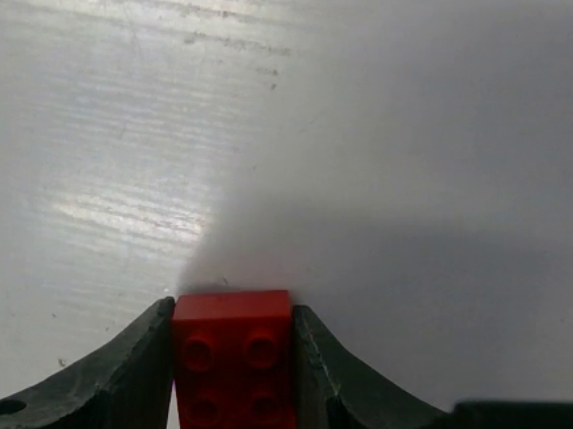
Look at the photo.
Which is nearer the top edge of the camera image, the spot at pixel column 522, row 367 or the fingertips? the fingertips
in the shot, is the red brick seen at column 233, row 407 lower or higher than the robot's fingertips lower
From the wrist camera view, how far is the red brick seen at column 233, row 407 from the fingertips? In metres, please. ~0.025 metres
